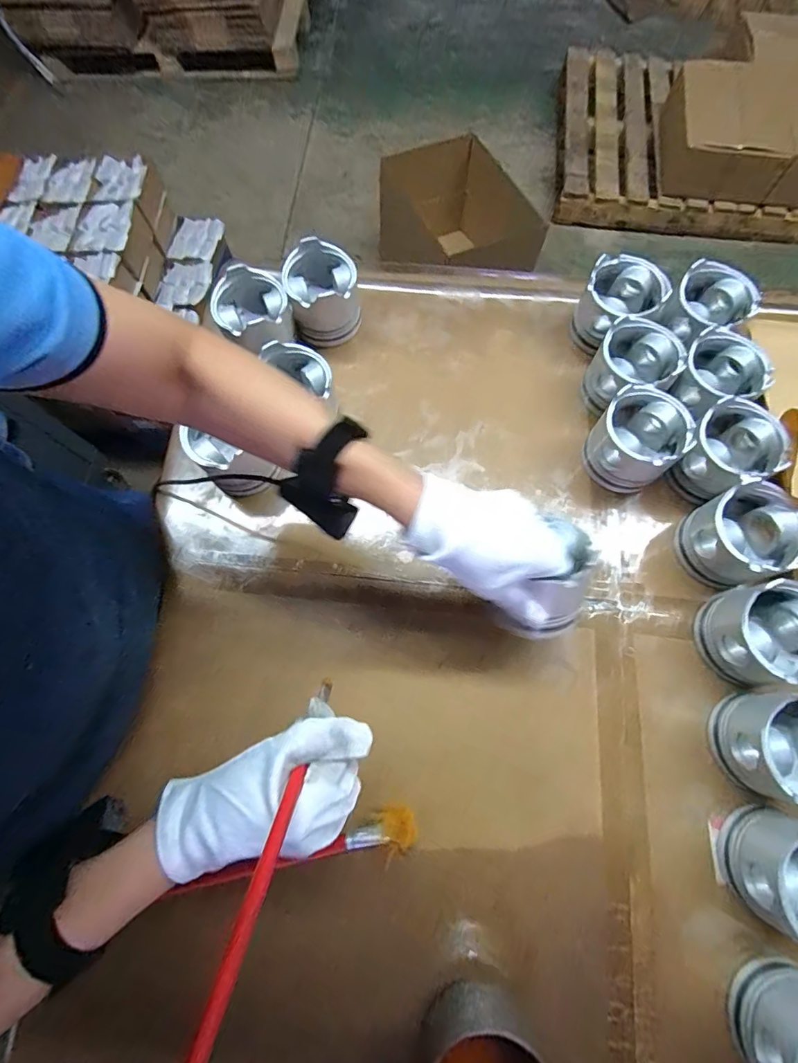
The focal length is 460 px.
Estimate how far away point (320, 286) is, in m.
0.556
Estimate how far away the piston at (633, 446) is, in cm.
52.1
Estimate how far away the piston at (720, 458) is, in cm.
51.4
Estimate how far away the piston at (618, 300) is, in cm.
58.3
